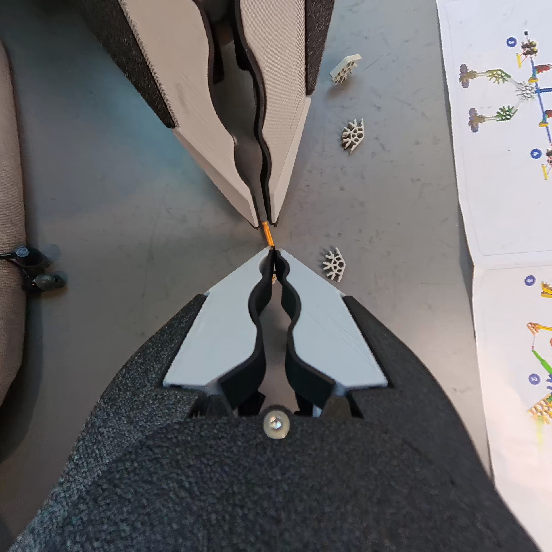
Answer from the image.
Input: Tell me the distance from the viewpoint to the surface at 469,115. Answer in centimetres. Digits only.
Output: 15.6
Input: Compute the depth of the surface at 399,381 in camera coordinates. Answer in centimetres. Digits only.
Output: 6.5
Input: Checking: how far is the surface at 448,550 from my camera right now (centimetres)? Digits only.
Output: 3.7
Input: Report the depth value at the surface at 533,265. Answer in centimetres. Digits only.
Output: 14.9
